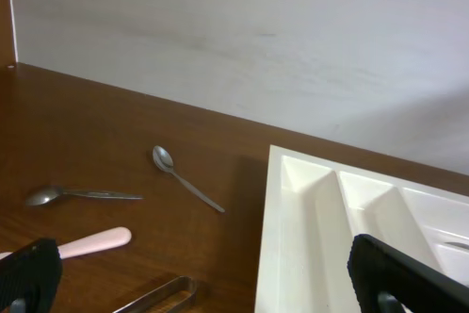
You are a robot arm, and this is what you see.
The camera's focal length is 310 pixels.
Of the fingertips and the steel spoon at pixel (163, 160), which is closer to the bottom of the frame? The fingertips
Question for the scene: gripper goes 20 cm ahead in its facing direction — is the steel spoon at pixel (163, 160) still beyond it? Yes
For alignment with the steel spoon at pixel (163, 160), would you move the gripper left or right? Left
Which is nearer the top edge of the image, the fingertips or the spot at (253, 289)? The fingertips
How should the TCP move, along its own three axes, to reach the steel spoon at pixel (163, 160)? Left by 6.3 cm, then down by 14.2 cm, then forward by 31.2 cm
